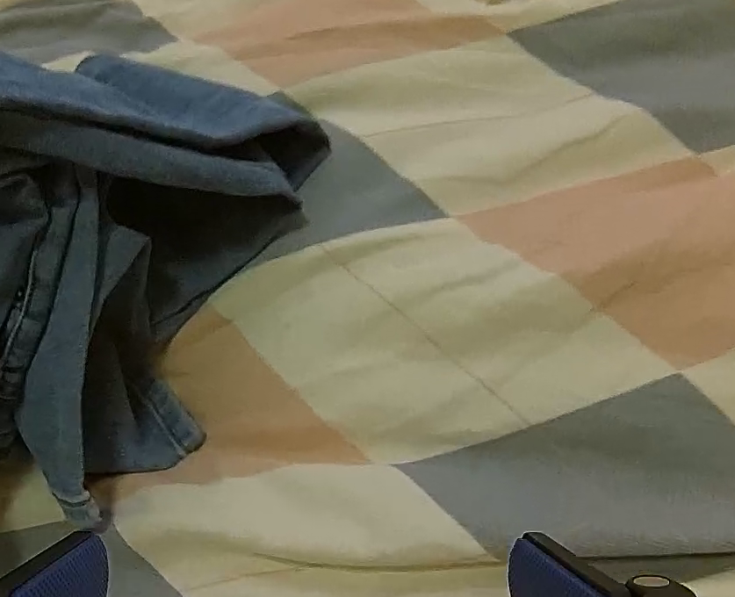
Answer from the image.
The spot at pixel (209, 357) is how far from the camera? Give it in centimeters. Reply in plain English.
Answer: The z-distance from the camera to the spot at pixel (209, 357) is 32 cm.
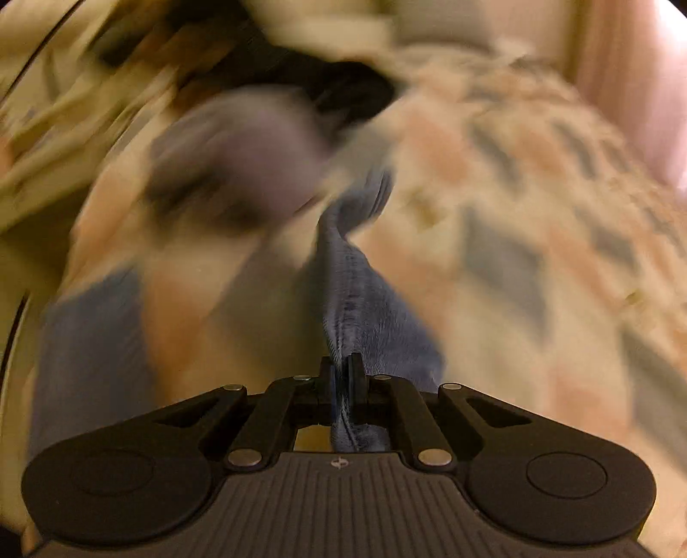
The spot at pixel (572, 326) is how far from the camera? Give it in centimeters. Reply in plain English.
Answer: The z-distance from the camera to the spot at pixel (572, 326) is 29 cm.
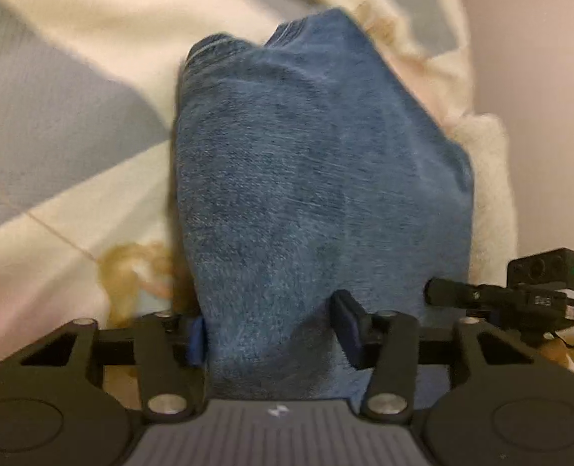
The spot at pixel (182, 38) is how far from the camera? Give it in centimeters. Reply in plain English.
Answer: The z-distance from the camera to the spot at pixel (182, 38) is 15 cm.
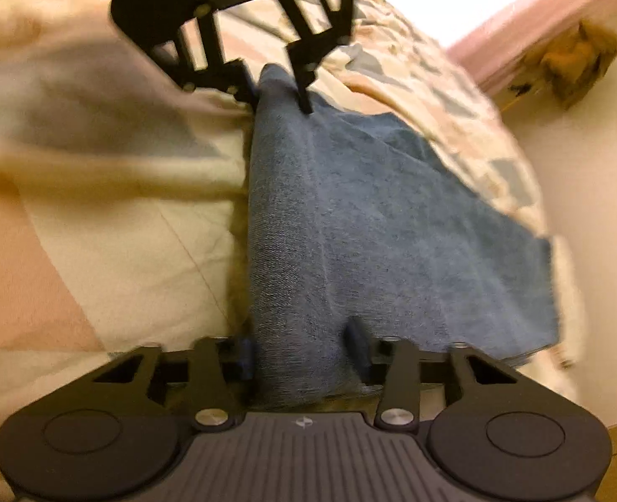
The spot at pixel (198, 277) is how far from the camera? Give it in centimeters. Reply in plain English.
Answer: The z-distance from the camera to the spot at pixel (198, 277) is 16 cm.
